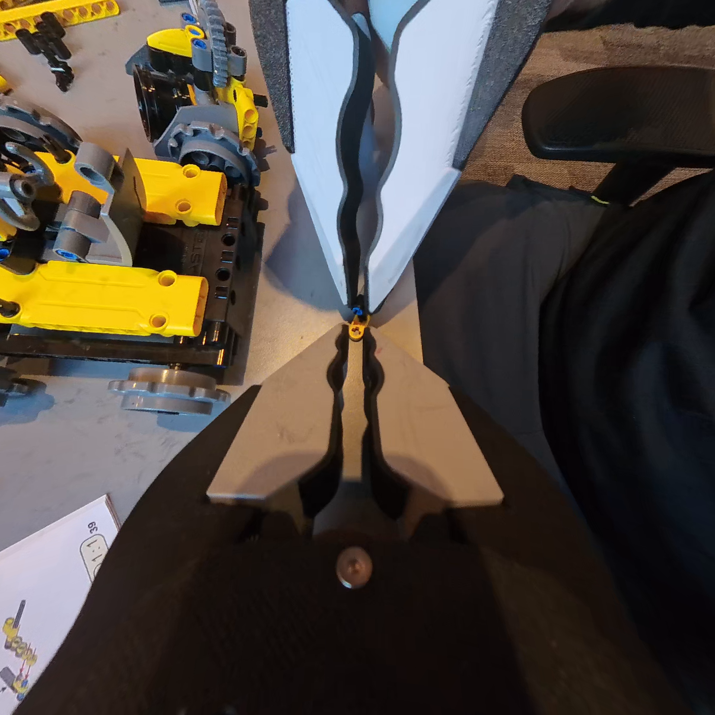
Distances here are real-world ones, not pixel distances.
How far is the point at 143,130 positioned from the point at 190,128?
73 mm

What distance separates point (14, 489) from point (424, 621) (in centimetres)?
17.3

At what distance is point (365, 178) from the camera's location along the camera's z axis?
17.8 centimetres

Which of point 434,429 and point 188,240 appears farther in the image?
point 188,240

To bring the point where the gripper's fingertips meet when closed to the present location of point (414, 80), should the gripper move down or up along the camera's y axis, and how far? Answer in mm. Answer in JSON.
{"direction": "up", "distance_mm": 69}

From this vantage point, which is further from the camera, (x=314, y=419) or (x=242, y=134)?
(x=242, y=134)

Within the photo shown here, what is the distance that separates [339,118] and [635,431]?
23.1cm

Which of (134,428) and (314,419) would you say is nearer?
(314,419)

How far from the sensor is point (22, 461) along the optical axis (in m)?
0.13

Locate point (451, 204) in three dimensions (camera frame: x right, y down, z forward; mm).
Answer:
(92, -150, 295)

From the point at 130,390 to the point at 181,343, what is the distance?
28 millimetres

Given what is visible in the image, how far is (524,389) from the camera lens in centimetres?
26.1

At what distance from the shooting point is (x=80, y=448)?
13.1cm

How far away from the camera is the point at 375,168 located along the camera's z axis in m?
0.18

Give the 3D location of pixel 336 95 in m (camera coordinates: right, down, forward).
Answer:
(-0.007, -0.088, 0.101)

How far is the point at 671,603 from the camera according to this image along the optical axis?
20.9cm

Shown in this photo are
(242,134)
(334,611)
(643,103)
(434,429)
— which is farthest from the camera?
(643,103)

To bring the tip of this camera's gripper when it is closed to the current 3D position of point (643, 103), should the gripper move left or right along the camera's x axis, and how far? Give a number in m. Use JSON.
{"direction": "right", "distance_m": 0.247}

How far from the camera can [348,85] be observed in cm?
9.8

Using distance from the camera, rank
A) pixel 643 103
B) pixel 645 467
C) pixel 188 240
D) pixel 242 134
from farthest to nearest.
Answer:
pixel 643 103 > pixel 645 467 > pixel 242 134 > pixel 188 240

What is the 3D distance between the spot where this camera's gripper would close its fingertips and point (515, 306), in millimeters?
187

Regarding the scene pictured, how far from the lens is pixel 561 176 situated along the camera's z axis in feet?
3.51

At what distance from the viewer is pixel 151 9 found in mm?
191

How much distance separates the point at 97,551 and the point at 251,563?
12.2cm

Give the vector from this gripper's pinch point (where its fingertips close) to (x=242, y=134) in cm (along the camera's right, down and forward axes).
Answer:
(-5.9, -10.0, 0.3)

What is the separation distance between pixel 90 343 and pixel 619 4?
367 mm

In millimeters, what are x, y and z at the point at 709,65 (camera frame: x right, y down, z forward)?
(1433, -1188, 1220)
